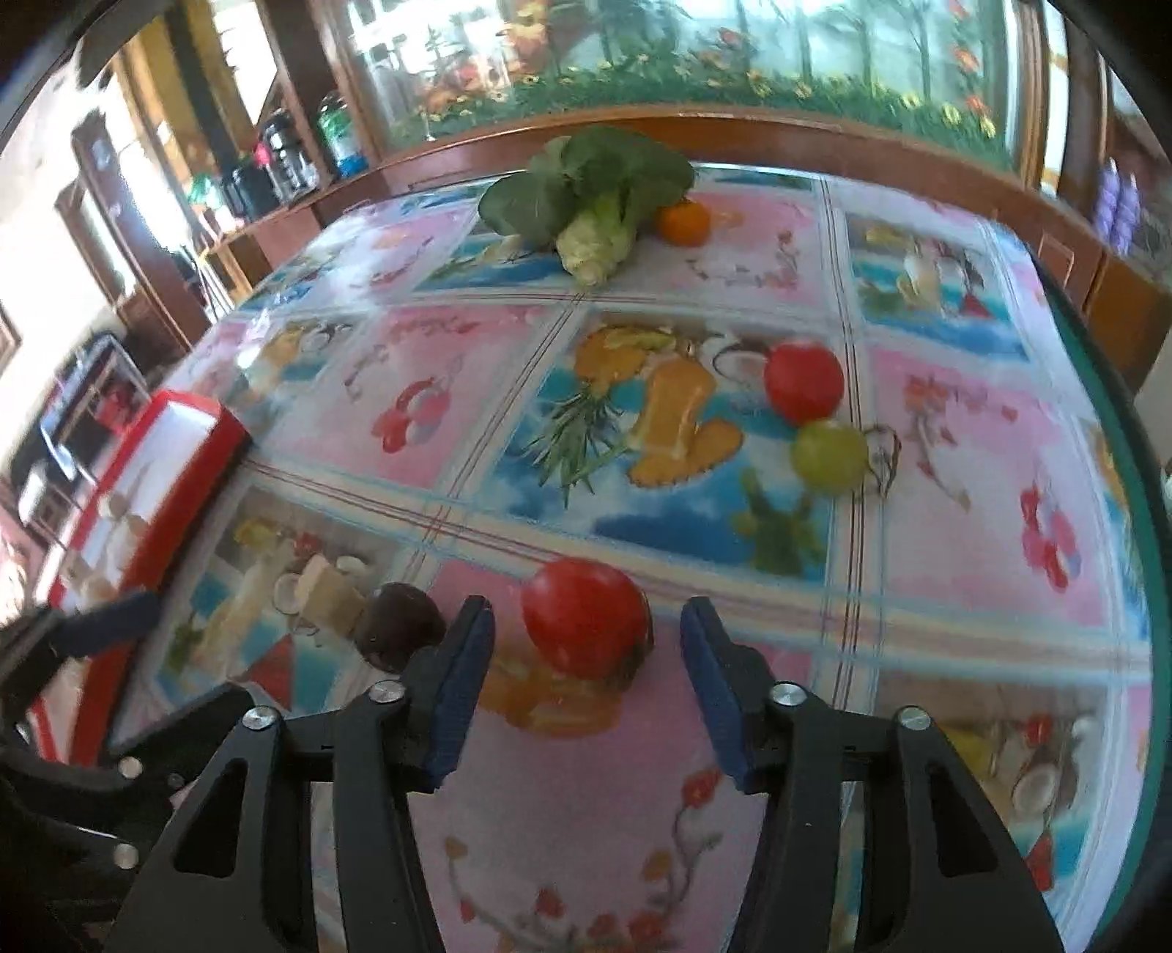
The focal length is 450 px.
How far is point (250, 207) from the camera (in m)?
1.045
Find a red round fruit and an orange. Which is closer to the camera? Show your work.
Red round fruit: at (587, 616), depth ≈ 10.6 cm
Orange: at (683, 220), depth ≈ 23.3 cm
Comparison: 10.6 < 23.3
Closer to the camera: red round fruit
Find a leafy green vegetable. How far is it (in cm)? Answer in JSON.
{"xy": [594, 190], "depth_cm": 21.2}
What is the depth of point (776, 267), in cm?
22.3
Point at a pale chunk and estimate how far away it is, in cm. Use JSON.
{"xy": [330, 591], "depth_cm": 12.7}
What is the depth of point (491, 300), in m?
0.247
